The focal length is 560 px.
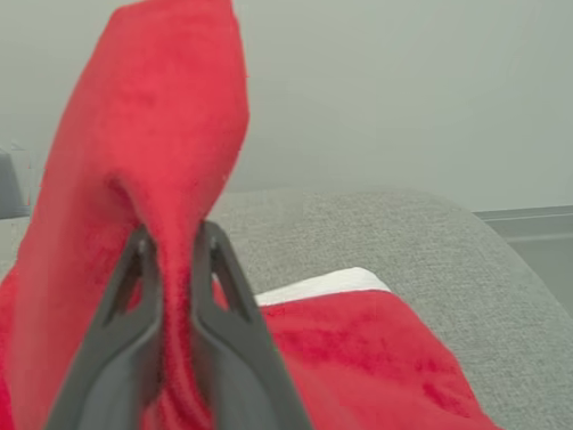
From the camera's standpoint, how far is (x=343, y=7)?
0.60m

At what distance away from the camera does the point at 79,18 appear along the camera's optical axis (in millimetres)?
520

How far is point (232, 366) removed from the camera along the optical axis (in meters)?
0.07

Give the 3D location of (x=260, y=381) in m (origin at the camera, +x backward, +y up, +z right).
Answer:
(-0.072, -0.021, -0.003)

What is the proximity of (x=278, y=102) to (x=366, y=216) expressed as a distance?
10.68 inches

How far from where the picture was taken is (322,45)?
0.62m

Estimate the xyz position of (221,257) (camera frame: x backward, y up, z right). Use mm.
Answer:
(-96, -7, -11)

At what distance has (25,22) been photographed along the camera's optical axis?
506 mm

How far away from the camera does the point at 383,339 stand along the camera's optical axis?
0.966 feet

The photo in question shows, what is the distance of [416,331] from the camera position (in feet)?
1.00

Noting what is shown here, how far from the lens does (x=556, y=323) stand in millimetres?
379

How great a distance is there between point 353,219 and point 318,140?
0.31m

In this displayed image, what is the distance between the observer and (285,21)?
0.59 m

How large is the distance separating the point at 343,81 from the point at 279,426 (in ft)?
2.05

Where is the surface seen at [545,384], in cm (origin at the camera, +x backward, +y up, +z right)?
(-33.6, -9.0, 13.4)

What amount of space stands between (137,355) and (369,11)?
1.941ft
